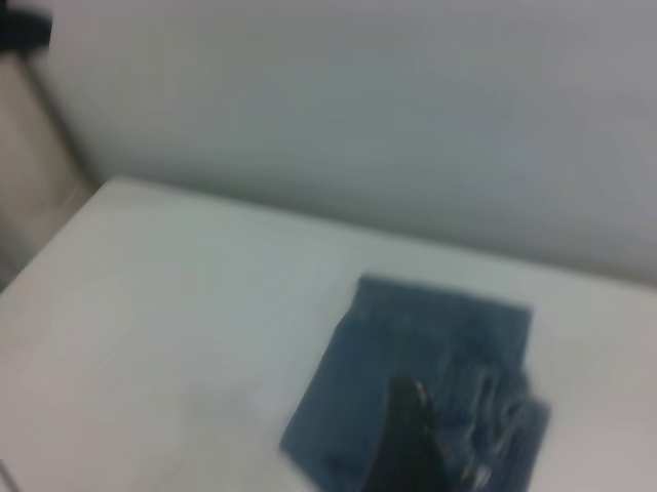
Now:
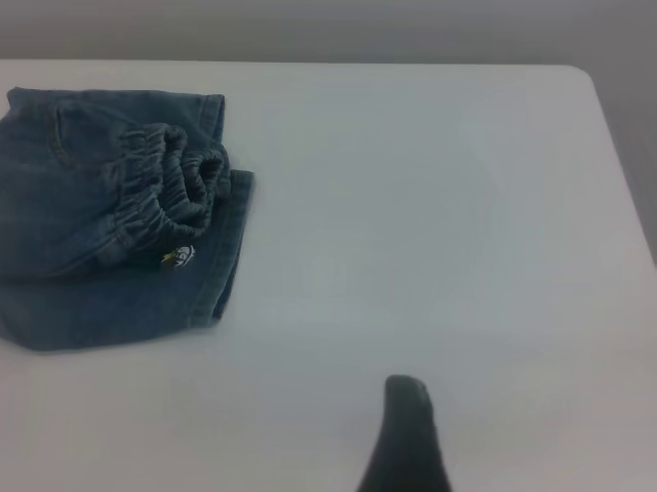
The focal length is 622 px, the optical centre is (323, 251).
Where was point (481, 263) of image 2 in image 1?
out of view
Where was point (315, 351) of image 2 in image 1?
out of view
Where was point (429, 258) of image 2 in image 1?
out of view
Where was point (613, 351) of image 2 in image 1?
out of view
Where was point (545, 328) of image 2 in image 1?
out of view
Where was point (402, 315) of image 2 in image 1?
out of view
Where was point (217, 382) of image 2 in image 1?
out of view
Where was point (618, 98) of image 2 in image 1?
out of view
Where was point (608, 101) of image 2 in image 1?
out of view
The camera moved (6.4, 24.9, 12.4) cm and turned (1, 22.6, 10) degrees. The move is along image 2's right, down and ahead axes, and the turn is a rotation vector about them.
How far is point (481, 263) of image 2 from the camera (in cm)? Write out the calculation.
Match in image 1: out of view, so can't triangulate
Depth by eye ≈ 53.8 cm
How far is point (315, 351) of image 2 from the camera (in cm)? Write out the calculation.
Match in image 1: out of view, so can't triangulate
Depth by eye ≈ 48.1 cm
